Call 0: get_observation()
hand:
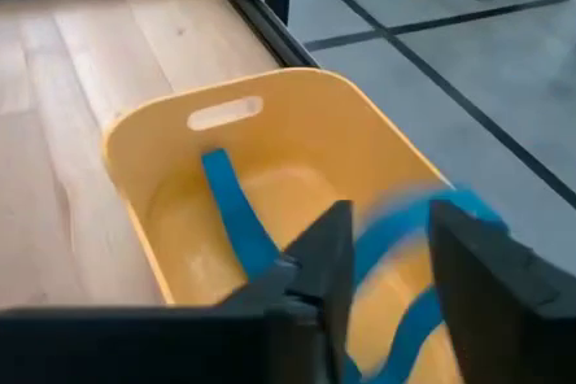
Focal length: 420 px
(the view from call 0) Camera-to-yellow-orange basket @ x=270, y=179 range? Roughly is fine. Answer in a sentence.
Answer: Measured from the camera, the yellow-orange basket @ x=270, y=179 is 292 mm away.
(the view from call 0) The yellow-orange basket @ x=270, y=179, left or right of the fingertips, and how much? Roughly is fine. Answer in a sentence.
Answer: The arm's lateral step to align the jaws with the yellow-orange basket @ x=270, y=179 is 63 mm to the left.
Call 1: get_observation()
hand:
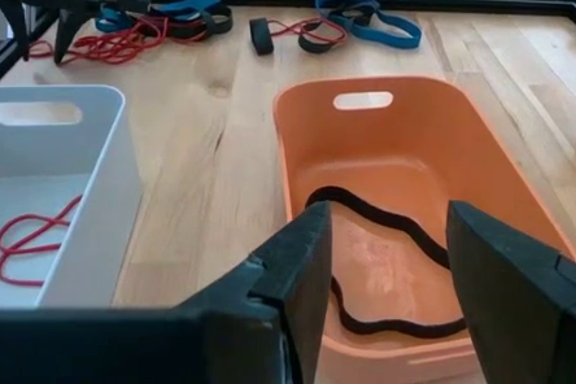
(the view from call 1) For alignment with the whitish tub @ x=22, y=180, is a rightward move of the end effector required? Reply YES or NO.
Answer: NO.
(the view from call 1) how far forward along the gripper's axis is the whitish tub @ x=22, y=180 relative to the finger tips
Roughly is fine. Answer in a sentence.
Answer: The whitish tub @ x=22, y=180 lies ahead of the gripper tips, along the gripper axis, by 197 mm.
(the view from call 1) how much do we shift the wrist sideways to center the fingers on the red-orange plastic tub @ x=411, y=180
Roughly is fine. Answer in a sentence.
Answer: Measured sideways from the fingers, the position of the red-orange plastic tub @ x=411, y=180 is 44 mm to the right.
